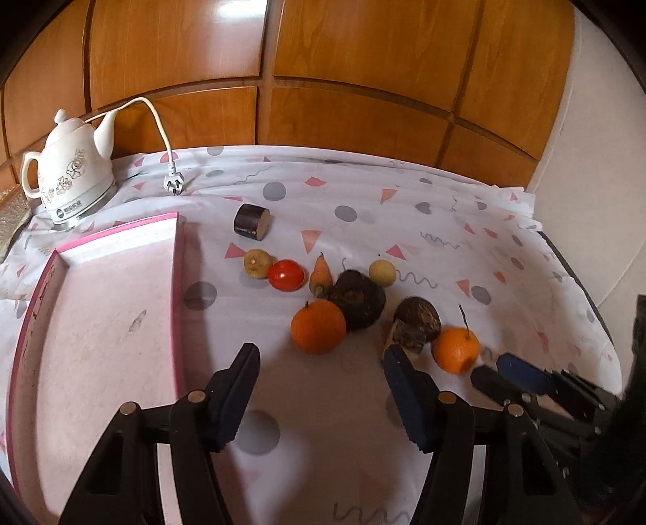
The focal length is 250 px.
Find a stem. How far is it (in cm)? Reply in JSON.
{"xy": [464, 319], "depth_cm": 22.6}
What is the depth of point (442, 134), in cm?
41.6
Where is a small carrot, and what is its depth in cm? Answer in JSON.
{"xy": [319, 275], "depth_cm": 21.3}
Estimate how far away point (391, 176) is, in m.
0.419
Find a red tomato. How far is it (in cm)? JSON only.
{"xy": [285, 275], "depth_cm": 20.5}
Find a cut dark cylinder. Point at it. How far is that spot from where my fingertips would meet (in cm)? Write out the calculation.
Where the fingertips would meet: at (319, 346), depth ≈ 13.1 cm
Cut dark cylinder: at (250, 220), depth ≈ 23.6 cm
Forward = object depth - fingertip depth = 23.6 - 13.1 = 10.5 cm
Right of the fingertips ≈ -6.9 cm
Down from the fingertips ≈ -9.5 cm
Total distance = √(forward² + right² + down²) = √(10.5² + (-6.9)² + (-9.5)²) = 15.8 cm
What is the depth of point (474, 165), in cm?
47.1
